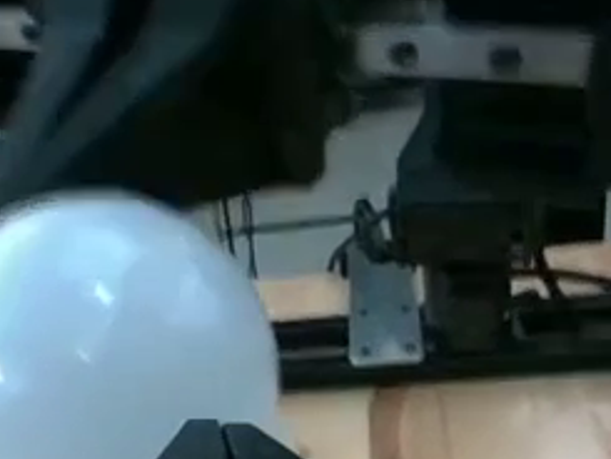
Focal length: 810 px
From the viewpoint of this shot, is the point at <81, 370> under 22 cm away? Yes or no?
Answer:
yes
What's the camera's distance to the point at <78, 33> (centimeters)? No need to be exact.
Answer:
19 cm
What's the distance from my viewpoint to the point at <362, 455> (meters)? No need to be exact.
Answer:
0.50 m
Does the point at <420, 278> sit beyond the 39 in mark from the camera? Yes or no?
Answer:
no
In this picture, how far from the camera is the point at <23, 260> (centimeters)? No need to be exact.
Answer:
11 cm
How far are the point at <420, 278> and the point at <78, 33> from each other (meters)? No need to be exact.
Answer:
0.46 m
